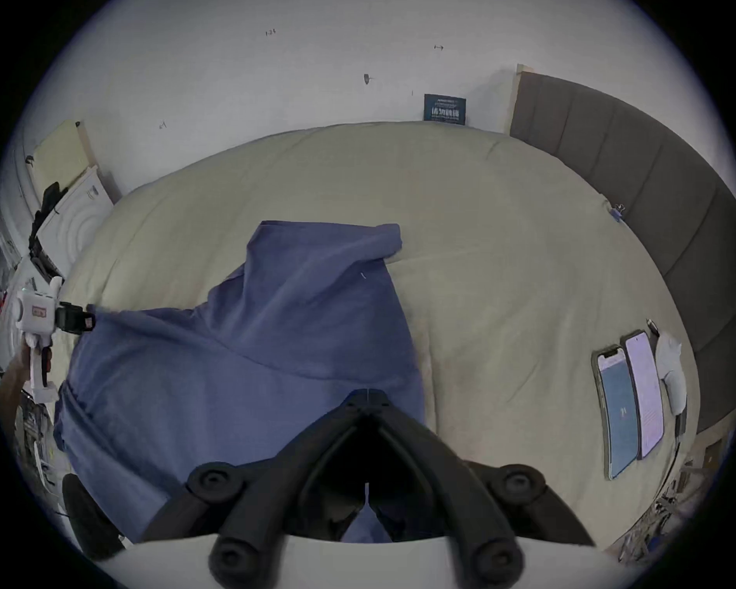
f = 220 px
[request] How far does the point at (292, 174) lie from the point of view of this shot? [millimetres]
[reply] ~364mm
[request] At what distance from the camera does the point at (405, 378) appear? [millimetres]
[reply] ~151mm
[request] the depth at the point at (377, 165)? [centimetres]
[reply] ~35.9cm
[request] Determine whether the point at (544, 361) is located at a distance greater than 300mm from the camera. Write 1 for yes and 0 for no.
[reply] 0
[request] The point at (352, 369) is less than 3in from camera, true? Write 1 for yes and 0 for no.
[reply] 0
